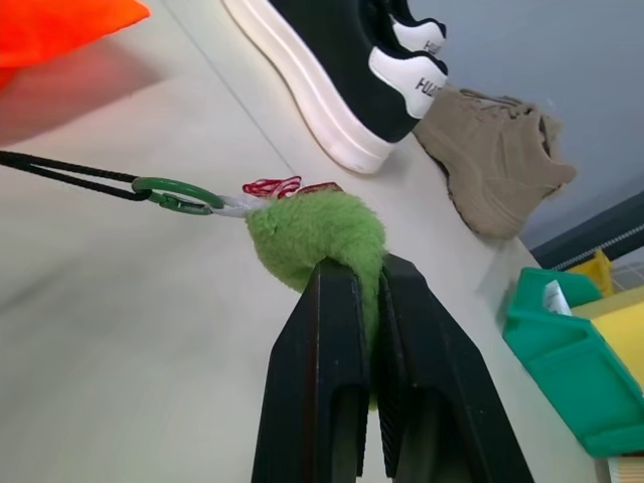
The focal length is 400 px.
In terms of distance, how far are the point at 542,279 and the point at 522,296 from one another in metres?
0.04

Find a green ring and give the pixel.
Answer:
(175, 193)

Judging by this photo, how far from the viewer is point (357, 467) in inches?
2.54

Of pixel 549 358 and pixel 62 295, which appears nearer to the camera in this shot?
pixel 62 295

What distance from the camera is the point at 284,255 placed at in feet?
0.32

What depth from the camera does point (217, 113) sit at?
26.7 centimetres

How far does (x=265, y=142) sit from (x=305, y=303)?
0.23 m

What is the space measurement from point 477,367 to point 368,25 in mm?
305

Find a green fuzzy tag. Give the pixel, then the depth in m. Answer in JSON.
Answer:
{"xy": [317, 235], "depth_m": 0.087}

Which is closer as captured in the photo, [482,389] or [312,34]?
[482,389]

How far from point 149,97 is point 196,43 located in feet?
0.30

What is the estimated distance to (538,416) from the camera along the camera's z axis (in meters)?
0.35

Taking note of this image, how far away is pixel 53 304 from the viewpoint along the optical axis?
0.14 metres

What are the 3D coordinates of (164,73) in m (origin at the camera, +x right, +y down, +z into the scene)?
(-0.097, -0.106, 0.250)

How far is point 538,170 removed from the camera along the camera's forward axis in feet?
1.41

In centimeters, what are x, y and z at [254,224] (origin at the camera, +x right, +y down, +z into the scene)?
(-1.6, -0.4, 10.3)

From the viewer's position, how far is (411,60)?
300mm

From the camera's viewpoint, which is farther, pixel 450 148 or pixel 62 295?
pixel 450 148

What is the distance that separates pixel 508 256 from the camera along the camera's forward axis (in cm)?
52.1
